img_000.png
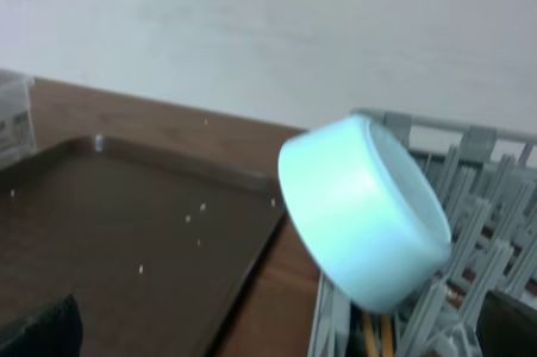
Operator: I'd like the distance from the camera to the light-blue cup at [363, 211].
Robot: It's about 18.7 cm away.
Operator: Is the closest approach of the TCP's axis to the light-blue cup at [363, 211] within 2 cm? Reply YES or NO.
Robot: NO
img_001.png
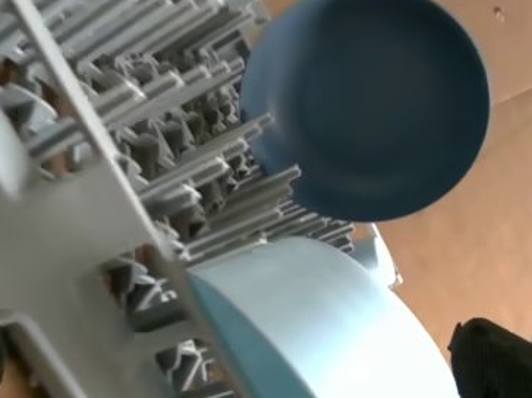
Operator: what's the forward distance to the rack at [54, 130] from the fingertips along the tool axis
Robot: 8.9 cm.
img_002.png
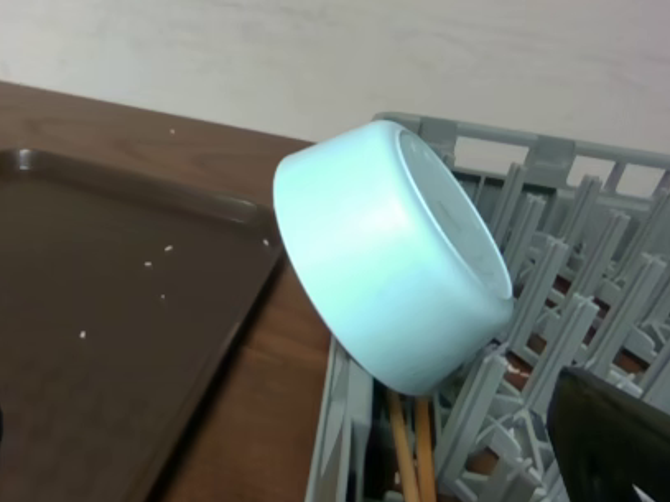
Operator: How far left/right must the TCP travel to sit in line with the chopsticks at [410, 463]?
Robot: From here, 6.1 cm to the right.
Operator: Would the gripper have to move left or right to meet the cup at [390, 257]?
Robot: Hmm, right.
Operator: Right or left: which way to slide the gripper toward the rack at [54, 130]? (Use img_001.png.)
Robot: Looks like left.
